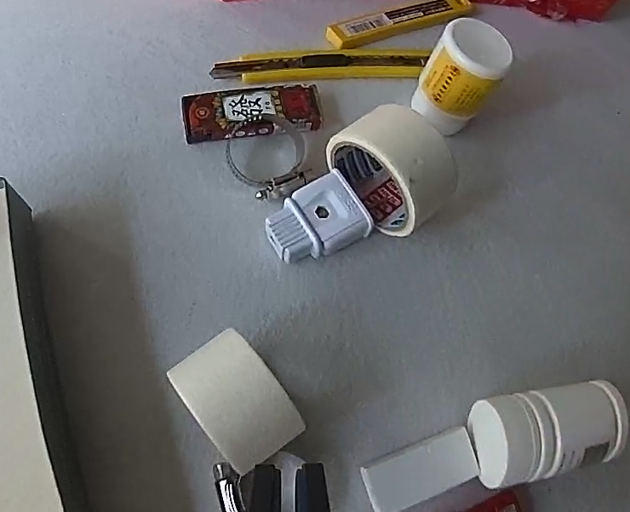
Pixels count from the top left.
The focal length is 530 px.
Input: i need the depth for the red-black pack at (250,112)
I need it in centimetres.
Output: It's about 23.6 centimetres away.
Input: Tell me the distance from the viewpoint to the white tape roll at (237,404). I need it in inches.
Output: The camera is 6.4 inches from the white tape roll at (237,404).
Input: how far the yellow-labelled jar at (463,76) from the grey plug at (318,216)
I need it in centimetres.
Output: Looks like 8.9 centimetres.
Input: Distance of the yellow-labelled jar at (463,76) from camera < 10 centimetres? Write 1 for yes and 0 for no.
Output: 0
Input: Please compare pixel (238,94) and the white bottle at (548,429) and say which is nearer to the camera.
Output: the white bottle at (548,429)
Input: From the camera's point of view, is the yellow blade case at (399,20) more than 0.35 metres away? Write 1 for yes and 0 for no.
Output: 0
